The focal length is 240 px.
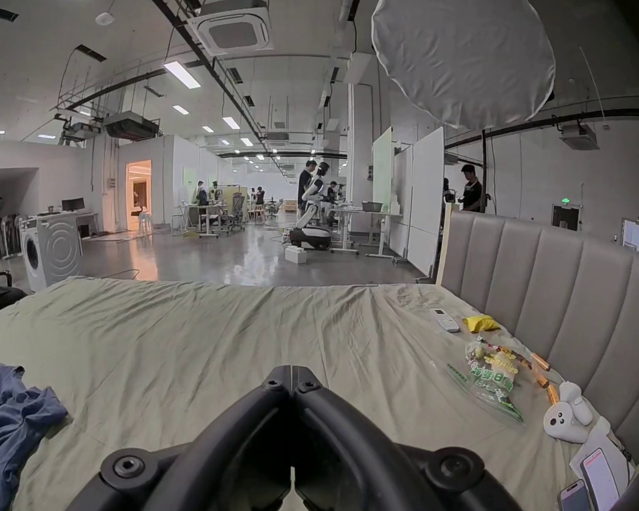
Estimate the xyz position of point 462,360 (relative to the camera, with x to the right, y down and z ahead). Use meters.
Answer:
(0.358, 0.248, 0.480)

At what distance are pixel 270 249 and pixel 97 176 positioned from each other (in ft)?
20.260

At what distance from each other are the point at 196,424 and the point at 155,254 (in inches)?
165.49

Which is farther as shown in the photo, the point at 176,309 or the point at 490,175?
the point at 490,175

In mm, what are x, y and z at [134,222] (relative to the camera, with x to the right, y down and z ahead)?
(-5736, -1132, 5870)

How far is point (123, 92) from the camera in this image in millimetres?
4210

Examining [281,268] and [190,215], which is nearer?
[281,268]

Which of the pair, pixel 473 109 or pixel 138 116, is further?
pixel 138 116

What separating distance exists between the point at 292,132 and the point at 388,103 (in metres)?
3.264

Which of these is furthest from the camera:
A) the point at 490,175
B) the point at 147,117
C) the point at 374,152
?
the point at 490,175

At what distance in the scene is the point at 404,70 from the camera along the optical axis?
86.1cm

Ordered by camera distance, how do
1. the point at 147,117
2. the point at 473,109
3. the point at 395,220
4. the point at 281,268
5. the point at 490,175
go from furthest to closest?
the point at 490,175
the point at 147,117
the point at 395,220
the point at 281,268
the point at 473,109

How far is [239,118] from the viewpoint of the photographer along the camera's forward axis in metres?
6.547

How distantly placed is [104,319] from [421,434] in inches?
34.54

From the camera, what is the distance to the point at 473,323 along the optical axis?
2.013 ft

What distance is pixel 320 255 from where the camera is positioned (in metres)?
3.802

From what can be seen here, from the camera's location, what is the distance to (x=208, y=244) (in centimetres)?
435.6

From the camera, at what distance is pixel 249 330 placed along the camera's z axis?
0.595m

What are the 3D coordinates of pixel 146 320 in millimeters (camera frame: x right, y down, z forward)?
(-513, 190, 562)

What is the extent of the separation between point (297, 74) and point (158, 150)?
4.701 meters

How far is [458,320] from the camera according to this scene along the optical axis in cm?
68.2

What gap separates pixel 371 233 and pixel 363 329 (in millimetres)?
4597

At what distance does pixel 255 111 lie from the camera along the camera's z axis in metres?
6.894
